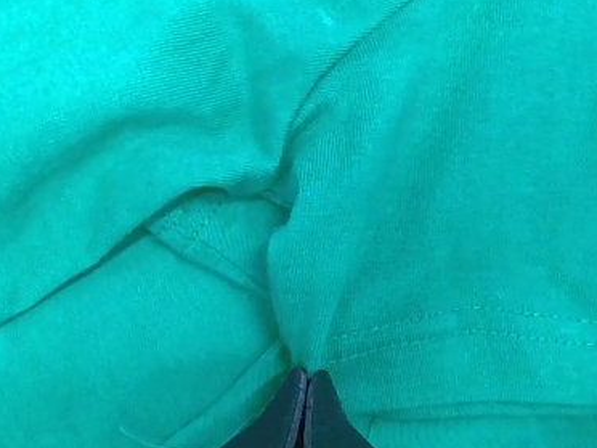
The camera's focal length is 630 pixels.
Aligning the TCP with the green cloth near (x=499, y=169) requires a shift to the right.
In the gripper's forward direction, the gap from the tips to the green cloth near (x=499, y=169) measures 4.7 cm.
